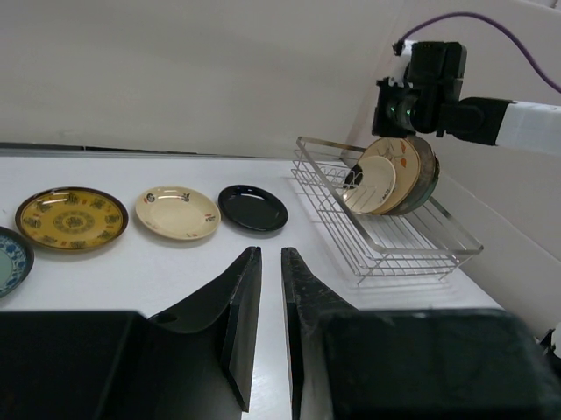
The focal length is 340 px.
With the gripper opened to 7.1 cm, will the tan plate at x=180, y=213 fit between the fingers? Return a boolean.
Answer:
False
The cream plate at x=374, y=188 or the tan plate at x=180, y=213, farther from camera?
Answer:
The cream plate, I'd say.
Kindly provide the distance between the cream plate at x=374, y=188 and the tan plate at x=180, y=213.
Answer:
approx 18.7 in
